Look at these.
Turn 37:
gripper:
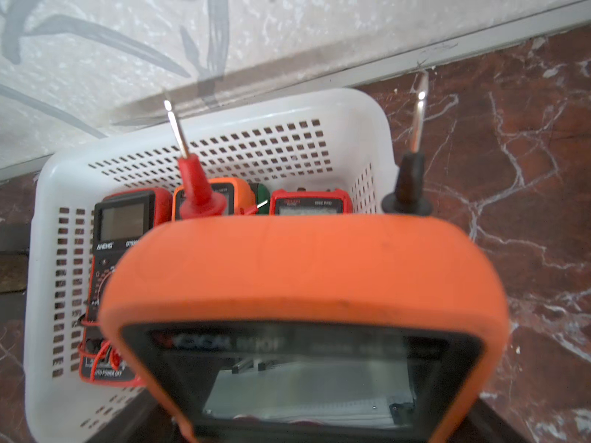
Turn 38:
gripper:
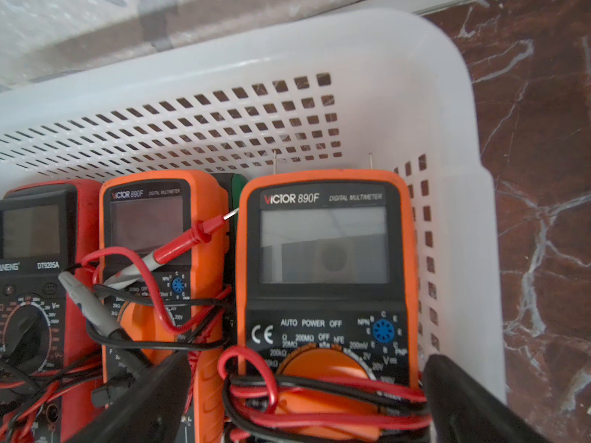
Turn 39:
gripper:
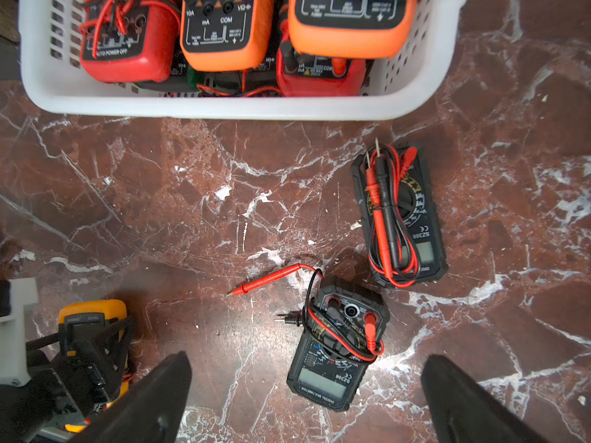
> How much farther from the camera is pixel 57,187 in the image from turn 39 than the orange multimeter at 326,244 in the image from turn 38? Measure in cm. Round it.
26 cm
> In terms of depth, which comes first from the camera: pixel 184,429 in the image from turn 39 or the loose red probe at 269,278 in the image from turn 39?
the loose red probe at 269,278 in the image from turn 39
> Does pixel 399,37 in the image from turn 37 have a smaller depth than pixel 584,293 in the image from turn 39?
no
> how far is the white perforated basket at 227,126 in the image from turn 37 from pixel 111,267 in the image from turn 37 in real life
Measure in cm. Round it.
19 cm
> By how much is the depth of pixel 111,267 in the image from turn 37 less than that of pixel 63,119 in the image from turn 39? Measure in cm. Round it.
9 cm
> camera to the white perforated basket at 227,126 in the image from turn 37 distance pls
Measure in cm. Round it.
21 cm
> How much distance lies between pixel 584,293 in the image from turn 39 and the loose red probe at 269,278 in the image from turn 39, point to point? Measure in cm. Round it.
29 cm
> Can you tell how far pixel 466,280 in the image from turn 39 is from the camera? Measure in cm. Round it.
23 cm
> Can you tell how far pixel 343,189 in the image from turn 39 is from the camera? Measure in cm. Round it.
26 cm
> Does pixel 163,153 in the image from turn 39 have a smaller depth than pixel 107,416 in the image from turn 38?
no
